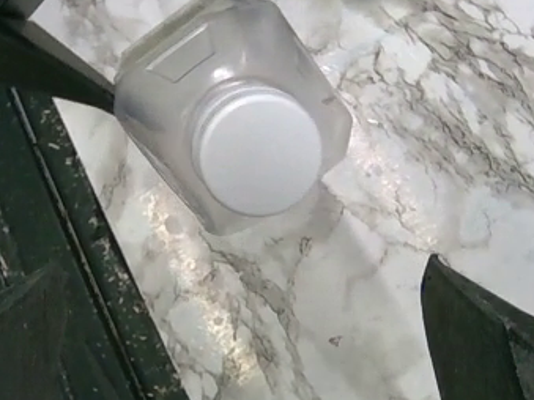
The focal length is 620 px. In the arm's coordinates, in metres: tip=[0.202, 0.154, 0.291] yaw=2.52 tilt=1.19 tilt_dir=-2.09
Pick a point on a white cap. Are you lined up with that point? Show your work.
White cap: pixel (259, 153)
Going straight down, the gripper lands at: (364, 350)
Gap right in the picture ≈ -0.003 m
Gap up in the picture ≈ 0.042 m
Picture right, in the arm's axes = (cos(yaw), sin(yaw)) = (cos(2.52), sin(2.52)) = (-0.813, 0.582)
Picture up, in the arm's axes = (-sin(yaw), cos(yaw)) = (-0.582, -0.813)
Move = gap right × picture right + gap up × picture up = -0.003 × (-0.813, 0.582) + 0.042 × (-0.582, -0.813) = (-0.022, -0.036) m
Target = tip + move = (0.202, 0.154) + (-0.022, -0.036) = (0.180, 0.118) m
Distance to move = √((-0.022)² + (-0.036)²) = 0.042 m
Lined up (within 0.02 m)? 0.042 ≥ 0.02, so no
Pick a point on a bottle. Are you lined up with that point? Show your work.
Bottle: pixel (224, 100)
Going straight down, the gripper lands at: (364, 350)
Gap right in the picture ≈ -0.012 m
Gap up in the picture ≈ 0.058 m
Picture right, in the arm's axes = (cos(yaw), sin(yaw)) = (cos(2.52), sin(2.52)) = (-0.813, 0.582)
Picture up, in the arm's axes = (-sin(yaw), cos(yaw)) = (-0.582, -0.813)
Move = gap right × picture right + gap up × picture up = -0.012 × (-0.813, 0.582) + 0.058 × (-0.582, -0.813) = (-0.024, -0.054) m
Target = tip + move = (0.202, 0.154) + (-0.024, -0.054) = (0.178, 0.100) m
Distance to move = √((-0.024)² + (-0.054)²) = 0.059 m
Lined up (within 0.02 m)? 0.059 ≥ 0.02, so no
